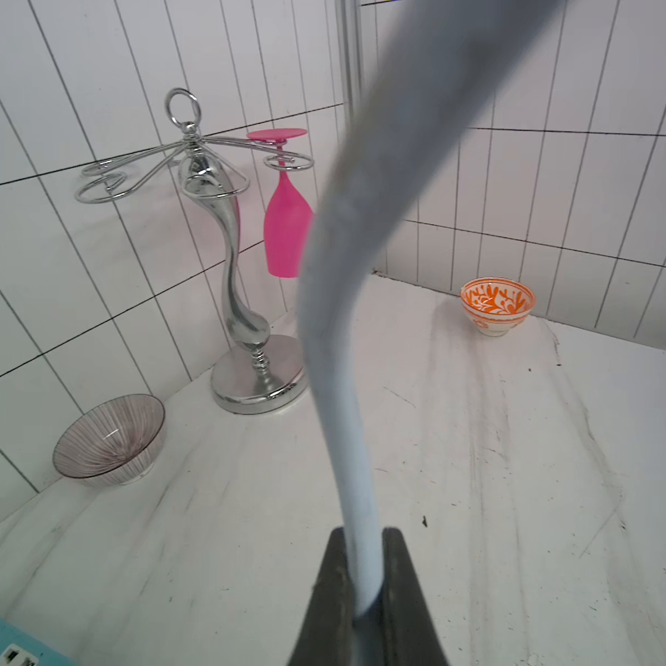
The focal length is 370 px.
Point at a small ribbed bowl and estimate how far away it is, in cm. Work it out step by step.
Pixel: (107, 449)
Edges: (59, 440), (162, 440)
Size in the image = 162 − 59 = 103 px
Physical size ≈ 11.3 cm
Depth = focal length × physical size / size in the image = 370 × 11.3 / 103 = 40.6 cm
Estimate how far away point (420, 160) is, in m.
0.047
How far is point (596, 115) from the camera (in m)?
0.517
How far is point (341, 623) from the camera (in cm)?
6.6
